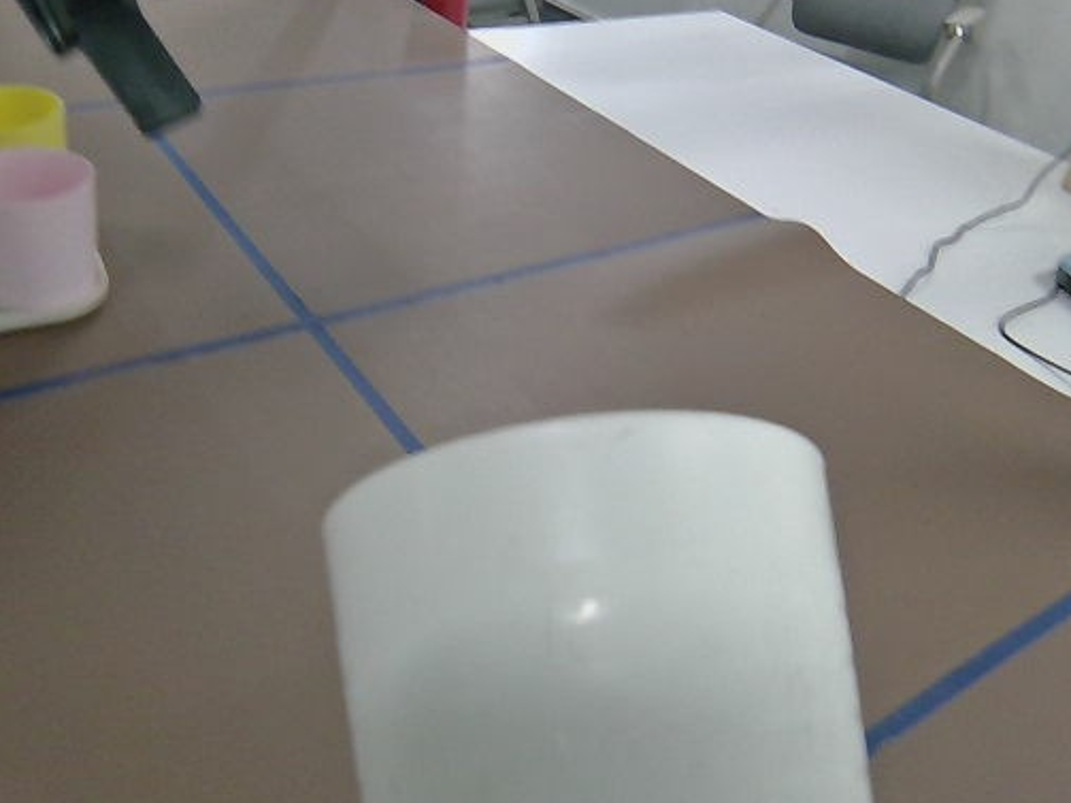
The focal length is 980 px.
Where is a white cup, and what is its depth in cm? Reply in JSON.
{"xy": [592, 605], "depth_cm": 11.3}
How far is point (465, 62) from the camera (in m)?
1.05
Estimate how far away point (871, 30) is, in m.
2.60
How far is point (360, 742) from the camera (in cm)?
13.8
